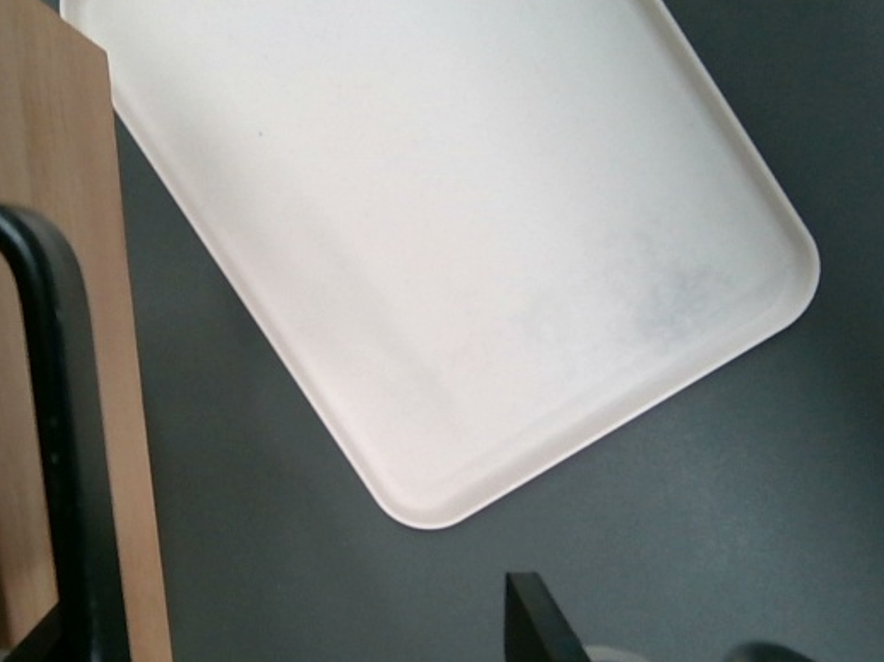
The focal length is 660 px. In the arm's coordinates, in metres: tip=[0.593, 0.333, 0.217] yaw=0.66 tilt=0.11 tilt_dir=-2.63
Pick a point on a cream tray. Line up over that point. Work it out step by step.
Cream tray: at (475, 205)
Where the gripper would land: (375, 406)
Gap right in the image ≈ 0.057 m
Gap up in the image ≈ 0.113 m
Image right, in the arm's axes = (cos(yaw), sin(yaw)) = (cos(0.66), sin(0.66)) = (0.790, 0.613)
Image up, in the arm's axes = (-sin(yaw), cos(yaw)) = (-0.613, 0.790)
Move = gap right · image right + gap up · image up = 0.057 · (0.790, 0.613) + 0.113 · (-0.613, 0.790) = (-0.024, 0.124) m
Goal = tip + move = (0.593, 0.333) + (-0.024, 0.124) = (0.569, 0.457) m
Distance to move = √((-0.024)² + 0.124²) = 0.126 m
Lined up before the move (within 0.02 m)? 0.126 ≥ 0.02, so no
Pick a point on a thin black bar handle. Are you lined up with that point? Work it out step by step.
Thin black bar handle: at (74, 461)
Where the gripper would land: (375, 406)
Gap right in the image ≈ -0.032 m
Gap up in the image ≈ 0.041 m, after correcting for the viewing angle (in raw pixels, the point is below the landing spot)
Image right, in the arm's axes = (cos(yaw), sin(yaw)) = (cos(0.66), sin(0.66)) = (0.790, 0.613)
Image up, in the arm's axes = (-sin(yaw), cos(yaw)) = (-0.613, 0.790)
Move = gap right · image right + gap up · image up = -0.032 · (0.790, 0.613) + 0.041 · (-0.613, 0.790) = (-0.050, 0.013) m
Goal = tip + move = (0.593, 0.333) + (-0.050, 0.013) = (0.543, 0.346) m
Distance to move = √((-0.050)² + 0.013²) = 0.052 m
Lined up (within 0.02 m)? 0.052 ≥ 0.02, so no
